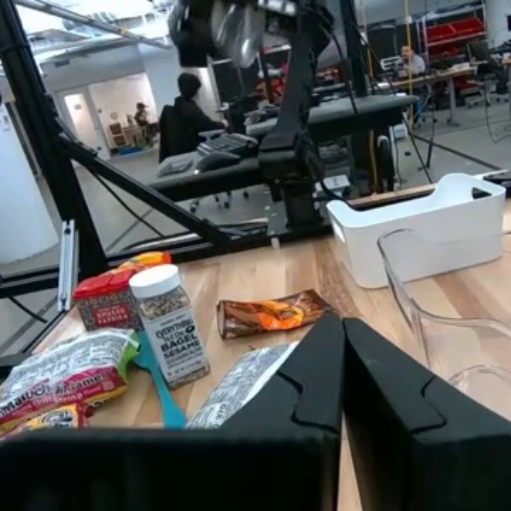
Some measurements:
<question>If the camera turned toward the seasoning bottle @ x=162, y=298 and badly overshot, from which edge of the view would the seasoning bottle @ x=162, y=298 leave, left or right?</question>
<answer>Right</answer>
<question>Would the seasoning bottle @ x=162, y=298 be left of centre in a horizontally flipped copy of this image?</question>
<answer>No</answer>
